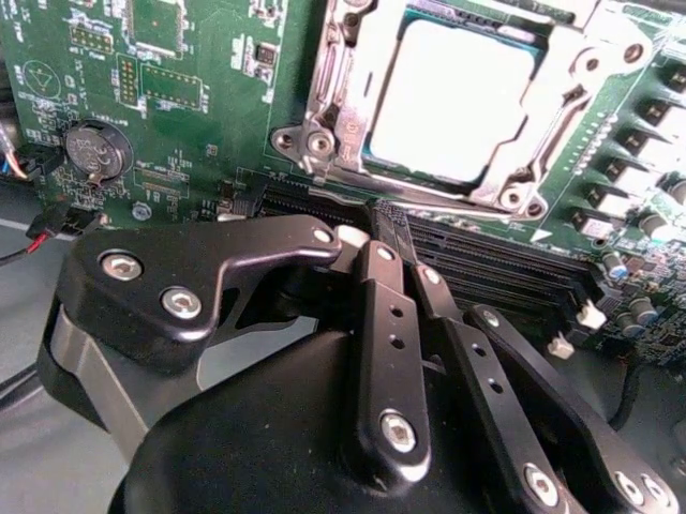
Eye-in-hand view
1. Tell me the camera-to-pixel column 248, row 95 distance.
Approximately 140 millimeters.
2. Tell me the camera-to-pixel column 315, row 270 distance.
Approximately 110 millimeters.
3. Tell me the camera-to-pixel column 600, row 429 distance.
Approximately 89 millimeters.
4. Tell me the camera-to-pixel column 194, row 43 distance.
Approximately 132 millimeters.
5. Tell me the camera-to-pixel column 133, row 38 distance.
Approximately 132 millimeters.
